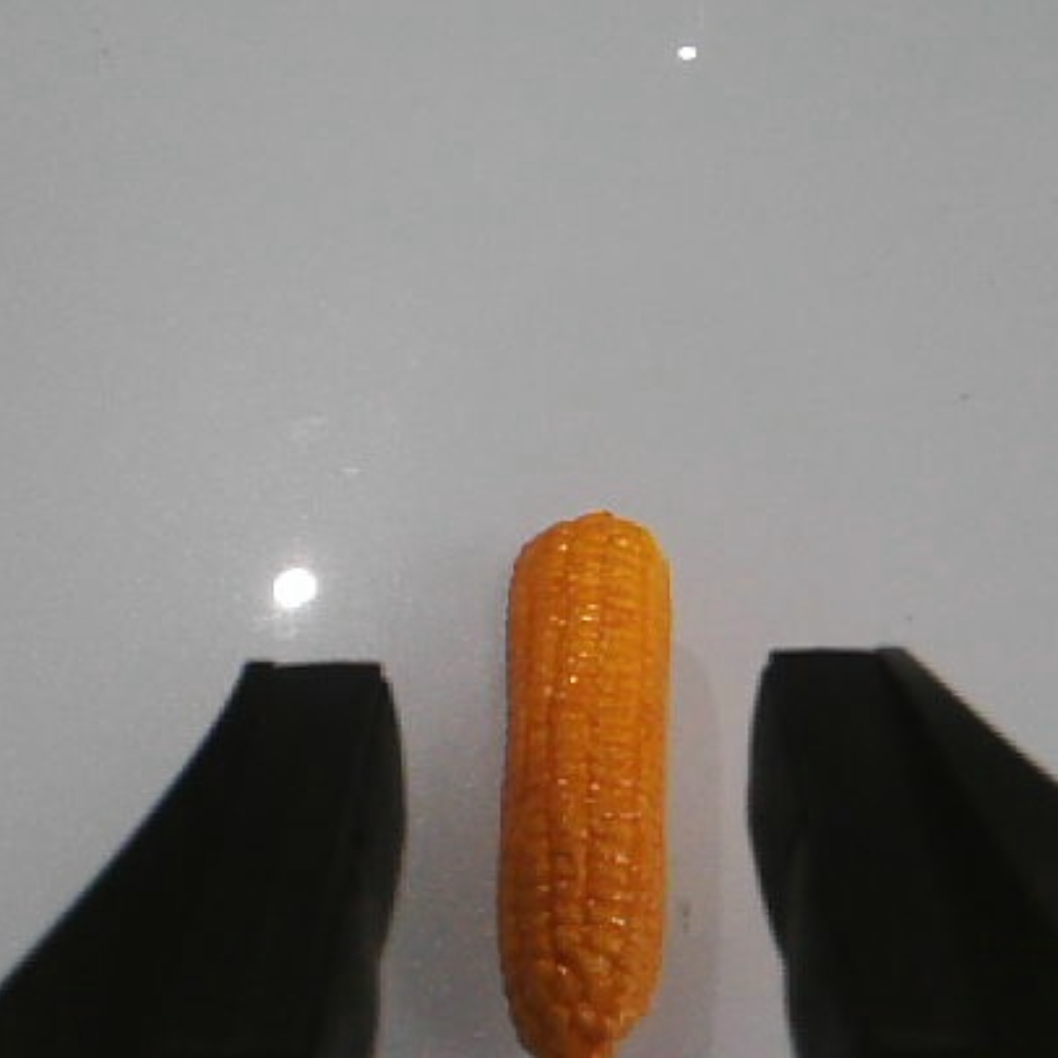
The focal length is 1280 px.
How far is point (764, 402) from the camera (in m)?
0.417
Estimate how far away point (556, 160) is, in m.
0.495
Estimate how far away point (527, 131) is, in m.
0.506
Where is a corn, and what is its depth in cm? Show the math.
Location: (590, 621)
Edges: (504, 783), (662, 787)
Size in pixels = √((662 − 504)² + (787 − 783)²) = 158 px
Actual size ≈ 3.8 cm
Depth = focal length × actual size / size in pixels = 1280 × 3.8 / 158 = 30.8 cm
